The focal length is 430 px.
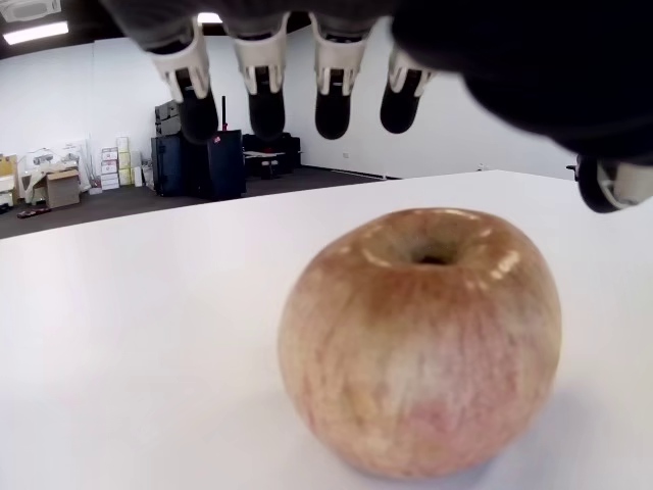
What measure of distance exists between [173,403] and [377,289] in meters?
0.101

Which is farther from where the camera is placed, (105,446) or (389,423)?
(105,446)

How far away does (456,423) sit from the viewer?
7.7 centimetres

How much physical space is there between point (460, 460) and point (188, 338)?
14.5cm

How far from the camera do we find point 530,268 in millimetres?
89

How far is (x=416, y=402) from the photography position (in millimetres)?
76

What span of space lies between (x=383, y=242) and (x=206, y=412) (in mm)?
88

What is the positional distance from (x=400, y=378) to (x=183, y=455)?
8.1 centimetres

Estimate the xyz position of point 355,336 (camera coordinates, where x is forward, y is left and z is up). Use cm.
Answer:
(8.0, -0.6, -1.7)

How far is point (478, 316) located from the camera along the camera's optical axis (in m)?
0.078

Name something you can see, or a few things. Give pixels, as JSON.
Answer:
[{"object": "ceiling light", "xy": [30, 33]}]

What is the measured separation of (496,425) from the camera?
0.262ft

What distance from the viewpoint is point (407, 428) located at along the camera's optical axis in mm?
78

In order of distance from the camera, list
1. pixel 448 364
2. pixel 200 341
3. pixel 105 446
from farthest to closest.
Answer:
1. pixel 200 341
2. pixel 105 446
3. pixel 448 364

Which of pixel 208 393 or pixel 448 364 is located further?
pixel 208 393

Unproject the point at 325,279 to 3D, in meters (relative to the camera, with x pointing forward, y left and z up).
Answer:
(0.092, 0.000, -0.007)

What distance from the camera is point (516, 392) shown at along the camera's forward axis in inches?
3.12

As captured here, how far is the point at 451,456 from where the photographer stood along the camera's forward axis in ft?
0.268
